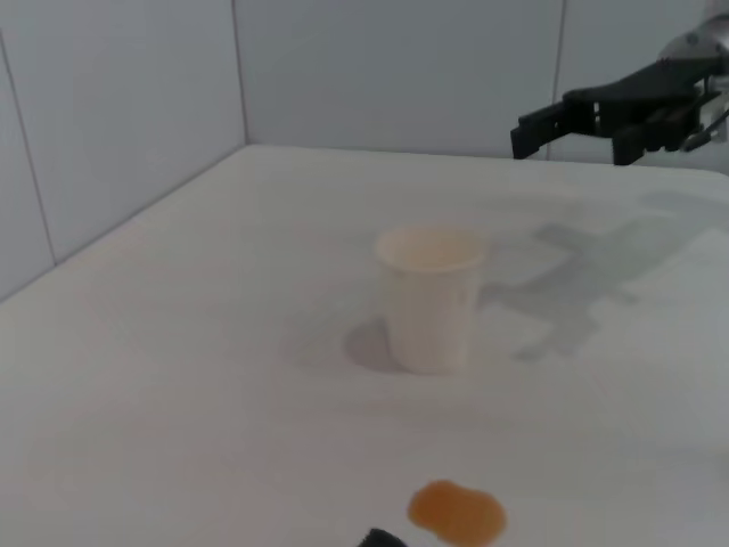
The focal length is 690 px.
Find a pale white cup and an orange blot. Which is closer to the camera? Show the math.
Pale white cup: at (431, 278), depth ≈ 40.7 cm
Orange blot: at (467, 517), depth ≈ 34.3 cm
Comparison: 34.3 < 40.7
Answer: orange blot
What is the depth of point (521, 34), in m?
0.786
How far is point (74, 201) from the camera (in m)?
0.612
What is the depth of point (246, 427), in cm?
40.5
